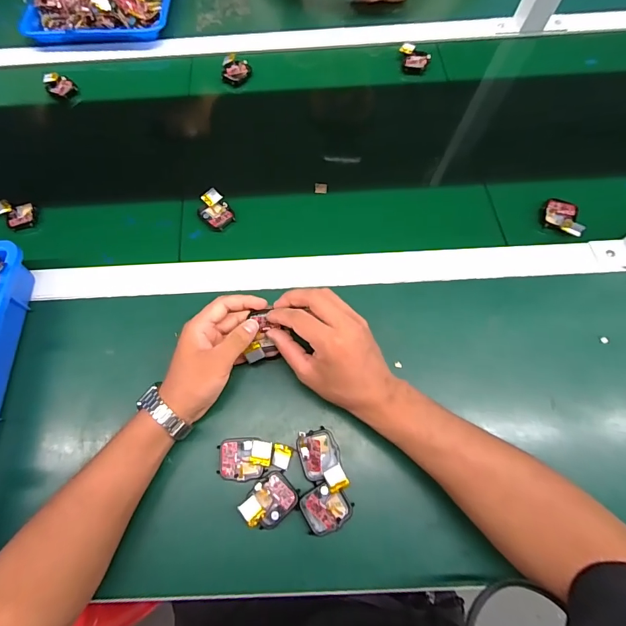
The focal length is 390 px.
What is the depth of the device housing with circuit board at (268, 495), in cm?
36.6
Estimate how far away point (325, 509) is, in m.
0.363
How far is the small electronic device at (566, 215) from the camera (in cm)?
48.6
